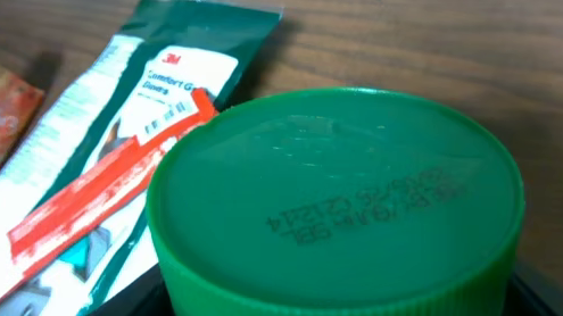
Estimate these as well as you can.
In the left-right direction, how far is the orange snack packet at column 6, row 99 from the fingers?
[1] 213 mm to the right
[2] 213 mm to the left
2
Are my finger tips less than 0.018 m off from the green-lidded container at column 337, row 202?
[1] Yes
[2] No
2
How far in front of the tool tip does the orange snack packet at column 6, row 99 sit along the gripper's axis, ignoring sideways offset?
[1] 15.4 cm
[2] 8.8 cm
1
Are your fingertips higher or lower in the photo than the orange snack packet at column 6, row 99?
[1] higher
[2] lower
2
